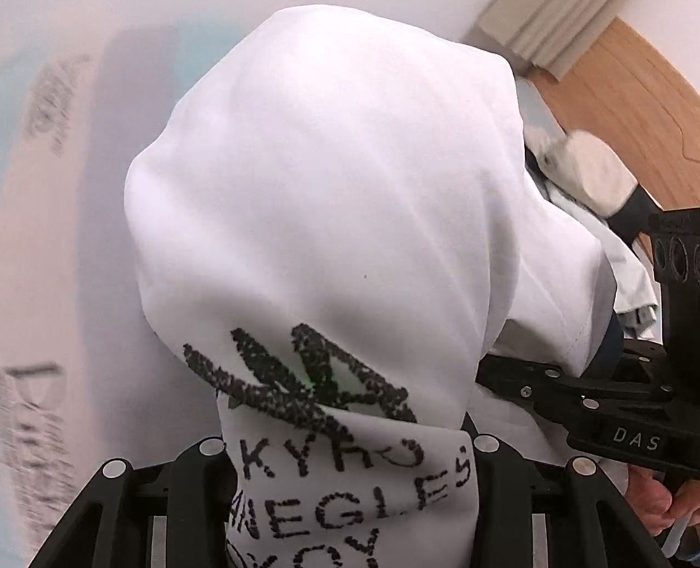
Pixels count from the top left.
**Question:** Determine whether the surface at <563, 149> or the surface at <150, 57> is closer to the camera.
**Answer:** The surface at <150, 57>.

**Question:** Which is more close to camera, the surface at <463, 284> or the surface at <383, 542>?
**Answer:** The surface at <383, 542>.

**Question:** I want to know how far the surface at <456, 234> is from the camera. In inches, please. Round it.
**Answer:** About 4 inches.

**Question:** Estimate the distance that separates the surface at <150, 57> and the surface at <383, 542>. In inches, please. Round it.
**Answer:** About 29 inches.

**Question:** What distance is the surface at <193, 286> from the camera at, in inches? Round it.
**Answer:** About 3 inches.

